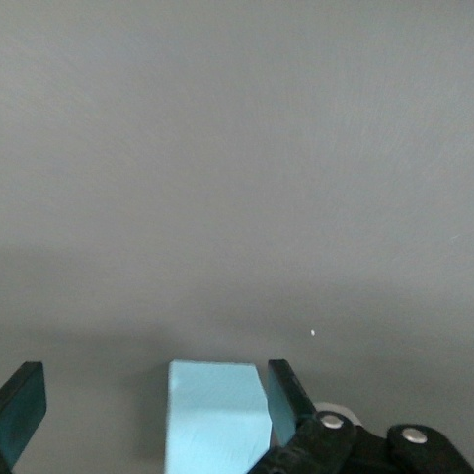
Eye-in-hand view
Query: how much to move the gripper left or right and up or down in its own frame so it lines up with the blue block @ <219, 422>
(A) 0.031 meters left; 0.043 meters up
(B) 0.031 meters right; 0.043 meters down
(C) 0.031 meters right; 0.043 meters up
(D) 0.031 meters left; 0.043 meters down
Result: B
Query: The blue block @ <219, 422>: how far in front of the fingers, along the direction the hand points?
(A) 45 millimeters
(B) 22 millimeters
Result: A
